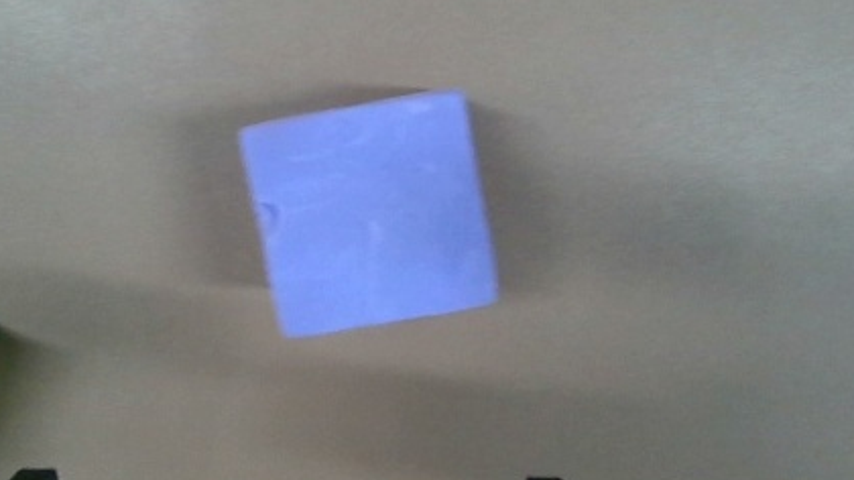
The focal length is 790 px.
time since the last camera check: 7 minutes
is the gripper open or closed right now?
looks open

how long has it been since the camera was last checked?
7 minutes

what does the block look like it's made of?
maybe foam or painted wood

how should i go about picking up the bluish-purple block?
line up with two opposite flat sides, since it's sitting slightly rotated, and squeeze gently.

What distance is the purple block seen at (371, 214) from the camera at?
About 21.1 cm

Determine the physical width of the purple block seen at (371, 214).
About 6.0 cm

